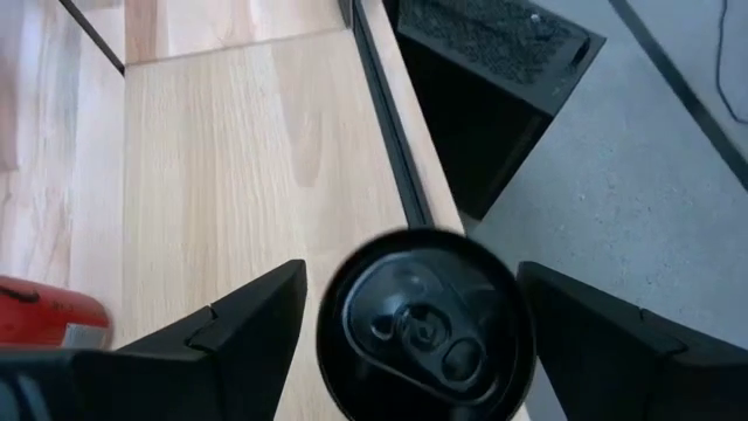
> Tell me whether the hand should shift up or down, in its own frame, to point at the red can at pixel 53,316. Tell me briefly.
Shift down.
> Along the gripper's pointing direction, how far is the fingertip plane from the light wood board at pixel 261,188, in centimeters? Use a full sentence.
For the fingertips to be even with the light wood board at pixel 261,188, the arm must advance 16.6 centimeters.
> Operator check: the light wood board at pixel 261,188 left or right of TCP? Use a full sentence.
To center on the light wood board at pixel 261,188, the arm must translate left.
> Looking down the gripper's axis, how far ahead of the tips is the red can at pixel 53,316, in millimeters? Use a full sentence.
The red can at pixel 53,316 lies ahead of the gripper tips, along the gripper axis, by 91 millimeters.
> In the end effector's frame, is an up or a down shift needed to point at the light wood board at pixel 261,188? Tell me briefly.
Move down.
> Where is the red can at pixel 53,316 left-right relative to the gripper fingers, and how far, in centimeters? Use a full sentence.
Measured sideways from the fingers, the position of the red can at pixel 53,316 is 20.5 centimeters to the left.
